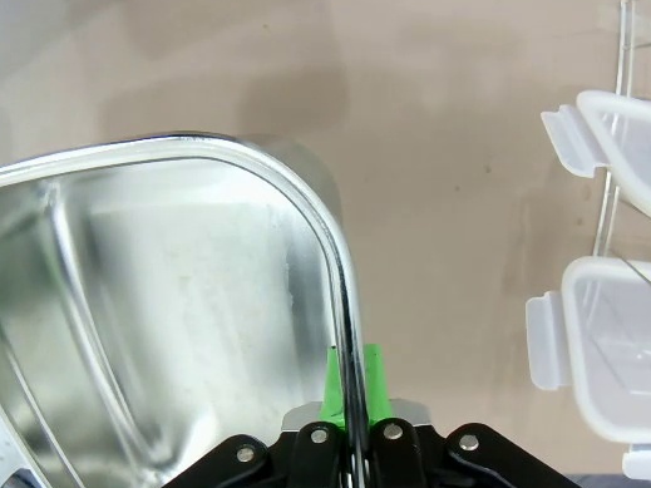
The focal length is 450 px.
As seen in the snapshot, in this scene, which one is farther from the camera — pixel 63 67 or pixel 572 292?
pixel 63 67

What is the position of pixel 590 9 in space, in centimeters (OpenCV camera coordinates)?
(18.6, -17.3, 26.0)

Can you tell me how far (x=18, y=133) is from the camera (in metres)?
0.395

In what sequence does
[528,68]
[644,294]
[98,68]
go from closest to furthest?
[528,68], [644,294], [98,68]

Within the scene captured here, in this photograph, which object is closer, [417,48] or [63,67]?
[417,48]

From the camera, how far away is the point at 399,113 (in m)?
0.319

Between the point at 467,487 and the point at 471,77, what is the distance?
0.919 ft

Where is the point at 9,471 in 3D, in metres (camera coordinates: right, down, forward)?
(-0.561, 0.381, 0.589)

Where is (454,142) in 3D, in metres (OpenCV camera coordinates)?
(0.092, -0.074, 0.317)

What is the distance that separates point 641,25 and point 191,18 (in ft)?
1.132

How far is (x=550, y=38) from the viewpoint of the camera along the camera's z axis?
27.5 cm

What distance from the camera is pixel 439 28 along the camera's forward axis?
0.958ft

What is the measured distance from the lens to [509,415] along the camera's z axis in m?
0.380

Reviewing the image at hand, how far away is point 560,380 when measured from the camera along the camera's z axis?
225mm

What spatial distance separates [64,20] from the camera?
1.133ft

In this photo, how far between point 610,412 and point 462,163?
198 mm

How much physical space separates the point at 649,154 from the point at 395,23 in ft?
0.701

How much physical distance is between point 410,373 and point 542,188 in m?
0.192

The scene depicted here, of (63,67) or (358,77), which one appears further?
(63,67)

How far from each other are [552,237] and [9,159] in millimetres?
532

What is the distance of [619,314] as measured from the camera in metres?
0.324

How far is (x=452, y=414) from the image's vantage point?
0.392m

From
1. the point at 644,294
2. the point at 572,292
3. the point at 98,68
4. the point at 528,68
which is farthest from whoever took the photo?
the point at 98,68
